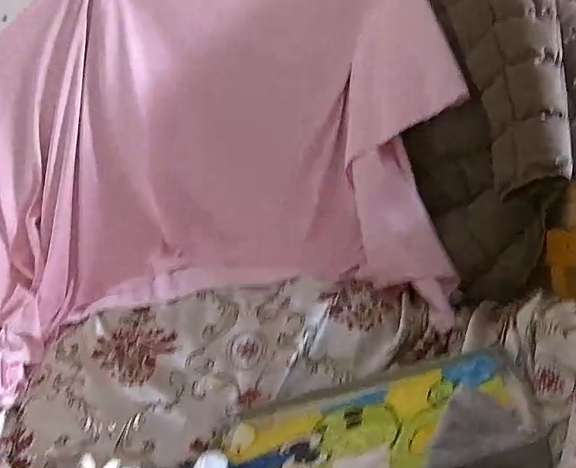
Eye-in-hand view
Next, the distance between the spot at (186, 213) and the spot at (509, 1). Use meters.
Answer: ~0.76m
From where the camera stands, is the spot at (492, 167) or the spot at (204, 146) closer?
Answer: the spot at (492, 167)
What distance is there between the spot at (149, 48) and the spot at (521, 313) in meters?
Answer: ~1.06m
ok so the spot at (141, 168) and the spot at (521, 313), which one is further away from the camera in this shot
Answer: the spot at (141, 168)
